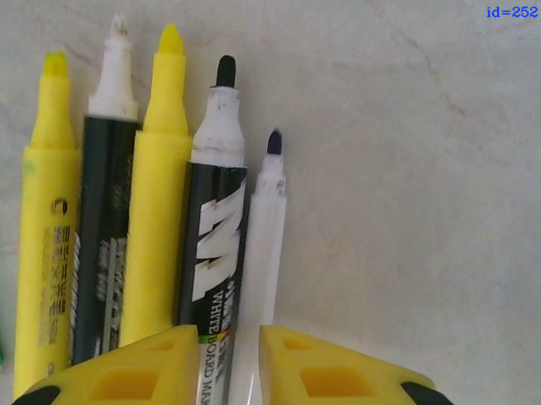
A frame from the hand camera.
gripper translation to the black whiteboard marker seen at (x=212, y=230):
Left 4 mm, up 26 mm, forward 11 mm.
